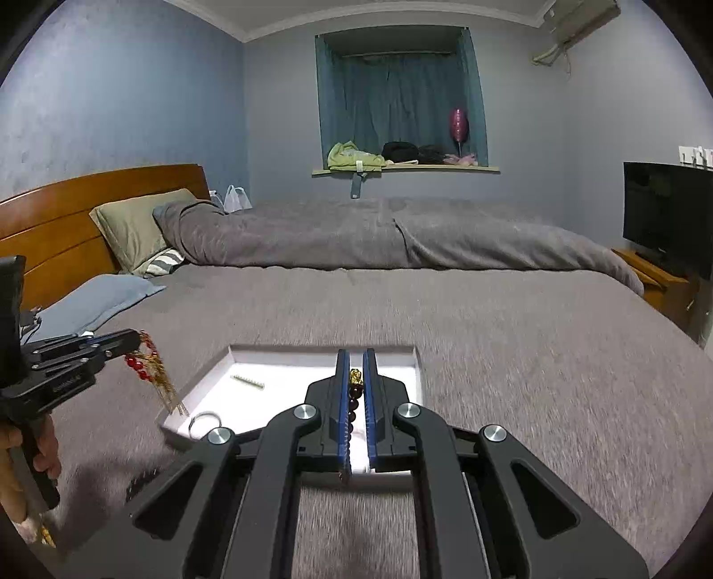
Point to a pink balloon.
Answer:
(459, 122)

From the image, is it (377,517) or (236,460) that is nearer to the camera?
(236,460)

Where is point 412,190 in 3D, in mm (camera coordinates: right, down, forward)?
(502, -858, 2156)

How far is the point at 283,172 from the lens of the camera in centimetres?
227.0

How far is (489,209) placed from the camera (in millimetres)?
1153

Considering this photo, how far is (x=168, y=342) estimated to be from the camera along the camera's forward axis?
470mm

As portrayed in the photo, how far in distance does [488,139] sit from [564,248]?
1.762 m

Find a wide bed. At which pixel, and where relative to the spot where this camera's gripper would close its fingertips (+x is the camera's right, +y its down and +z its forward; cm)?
(401,321), offset (8.7, 1.5, 36.0)

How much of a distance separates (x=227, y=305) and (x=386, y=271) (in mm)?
430

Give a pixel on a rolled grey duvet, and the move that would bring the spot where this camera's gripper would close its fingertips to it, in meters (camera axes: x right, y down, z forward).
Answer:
(379,235), offset (0.079, -0.205, 0.673)

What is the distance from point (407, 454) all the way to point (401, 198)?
133.0 centimetres

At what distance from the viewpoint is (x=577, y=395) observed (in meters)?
0.235

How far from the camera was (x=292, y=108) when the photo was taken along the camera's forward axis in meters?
2.023

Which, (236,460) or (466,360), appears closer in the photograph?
(236,460)

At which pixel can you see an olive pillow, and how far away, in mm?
[133, 222], 932 mm

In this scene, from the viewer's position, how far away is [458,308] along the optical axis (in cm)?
50.6

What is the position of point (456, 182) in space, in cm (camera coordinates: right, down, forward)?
(87.0, -91.9, 205.3)

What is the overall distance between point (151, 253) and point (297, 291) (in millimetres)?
838

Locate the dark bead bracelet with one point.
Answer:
[354, 403]

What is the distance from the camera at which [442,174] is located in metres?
2.056

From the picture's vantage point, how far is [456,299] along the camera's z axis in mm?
543

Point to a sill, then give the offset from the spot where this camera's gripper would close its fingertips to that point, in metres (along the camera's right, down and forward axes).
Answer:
(405, 168), offset (0.442, -1.075, 1.967)

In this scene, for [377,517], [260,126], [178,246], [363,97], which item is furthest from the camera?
[363,97]
